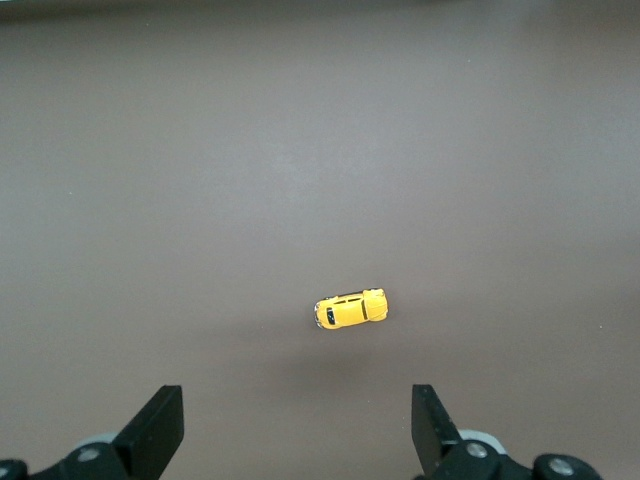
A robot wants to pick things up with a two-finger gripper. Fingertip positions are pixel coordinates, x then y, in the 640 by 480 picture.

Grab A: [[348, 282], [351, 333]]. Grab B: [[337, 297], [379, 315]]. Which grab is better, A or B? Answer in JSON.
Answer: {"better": "A", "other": "too_narrow"}

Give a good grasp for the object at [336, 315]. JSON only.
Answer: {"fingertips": [[348, 287], [352, 327]]}

